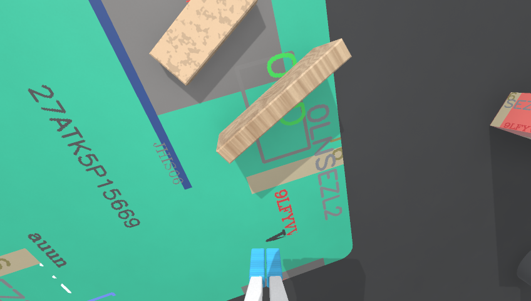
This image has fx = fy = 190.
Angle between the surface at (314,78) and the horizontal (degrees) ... 0
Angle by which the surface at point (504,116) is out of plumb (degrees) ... 0
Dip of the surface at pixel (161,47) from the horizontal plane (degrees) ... 0
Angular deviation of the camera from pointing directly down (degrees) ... 23
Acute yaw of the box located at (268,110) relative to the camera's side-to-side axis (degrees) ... 40
